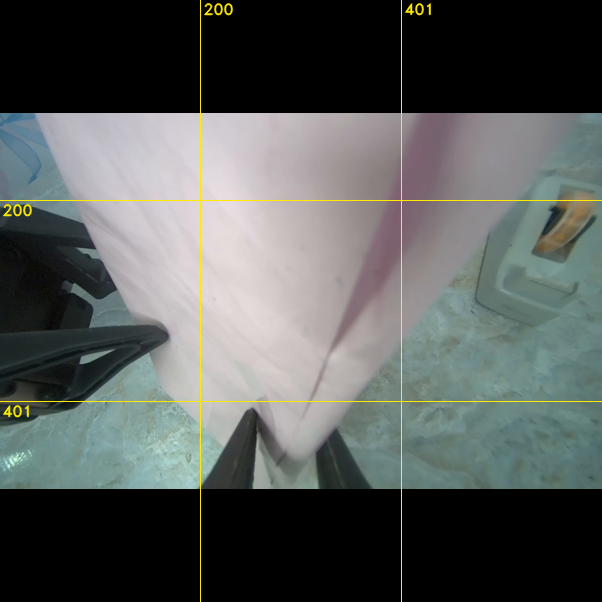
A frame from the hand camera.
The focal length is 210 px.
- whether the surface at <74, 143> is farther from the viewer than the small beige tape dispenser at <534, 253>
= no
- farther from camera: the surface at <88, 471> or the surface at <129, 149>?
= surface at <88, 471>
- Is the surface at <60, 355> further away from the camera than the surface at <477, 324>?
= no
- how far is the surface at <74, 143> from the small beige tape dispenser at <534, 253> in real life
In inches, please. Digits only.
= 11.7
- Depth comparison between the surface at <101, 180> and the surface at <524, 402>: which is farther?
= surface at <524, 402>
